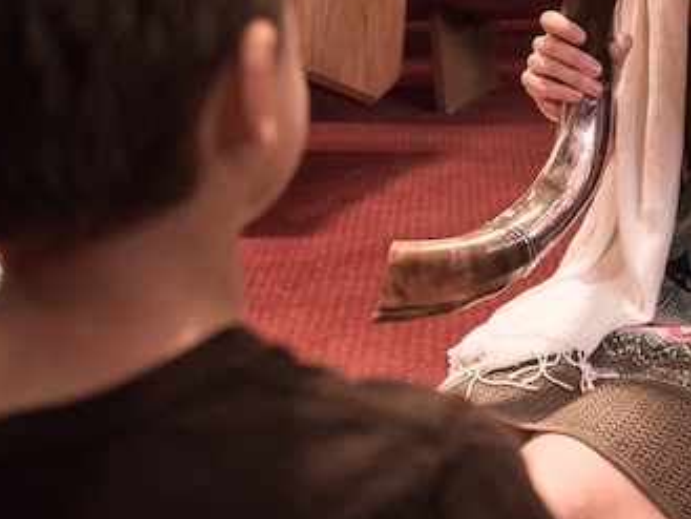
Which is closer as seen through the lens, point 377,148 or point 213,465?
point 213,465

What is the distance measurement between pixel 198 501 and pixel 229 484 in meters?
0.01

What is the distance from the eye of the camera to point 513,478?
588 mm

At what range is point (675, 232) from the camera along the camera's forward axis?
5.29 feet

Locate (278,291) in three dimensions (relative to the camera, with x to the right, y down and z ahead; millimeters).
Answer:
(-126, 59, 2657)

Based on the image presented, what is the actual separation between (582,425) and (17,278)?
0.86m

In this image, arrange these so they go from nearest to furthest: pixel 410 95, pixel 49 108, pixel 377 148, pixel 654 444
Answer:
pixel 49 108
pixel 654 444
pixel 377 148
pixel 410 95

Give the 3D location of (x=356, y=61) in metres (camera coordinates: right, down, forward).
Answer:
(0.03, -0.50, 3.43)

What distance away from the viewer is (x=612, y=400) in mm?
1399

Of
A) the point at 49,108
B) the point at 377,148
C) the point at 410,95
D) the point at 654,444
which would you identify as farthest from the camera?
the point at 410,95

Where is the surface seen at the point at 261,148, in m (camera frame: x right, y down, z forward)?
(-0.04, -0.05, 0.59)

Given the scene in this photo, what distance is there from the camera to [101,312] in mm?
593

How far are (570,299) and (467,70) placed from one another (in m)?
3.01

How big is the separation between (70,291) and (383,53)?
3024 mm

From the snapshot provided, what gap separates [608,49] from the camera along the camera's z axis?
1530mm

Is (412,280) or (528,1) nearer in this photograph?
(412,280)

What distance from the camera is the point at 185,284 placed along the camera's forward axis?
600 mm

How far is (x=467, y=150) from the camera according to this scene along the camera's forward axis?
3.77m

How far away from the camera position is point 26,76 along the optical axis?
1.72ft

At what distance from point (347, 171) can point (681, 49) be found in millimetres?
2148

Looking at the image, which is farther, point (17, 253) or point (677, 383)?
point (677, 383)

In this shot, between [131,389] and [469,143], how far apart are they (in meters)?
3.33

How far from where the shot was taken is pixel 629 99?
162 cm
